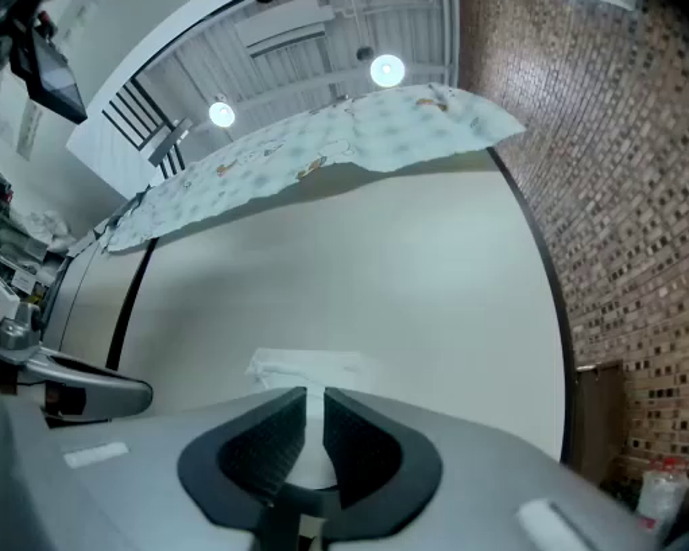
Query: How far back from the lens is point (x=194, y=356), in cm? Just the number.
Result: 27.2
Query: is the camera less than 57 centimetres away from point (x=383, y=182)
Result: yes
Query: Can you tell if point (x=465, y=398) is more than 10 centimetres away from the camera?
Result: yes
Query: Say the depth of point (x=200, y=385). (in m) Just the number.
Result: 0.245
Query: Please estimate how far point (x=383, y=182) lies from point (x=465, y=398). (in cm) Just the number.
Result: 32.4
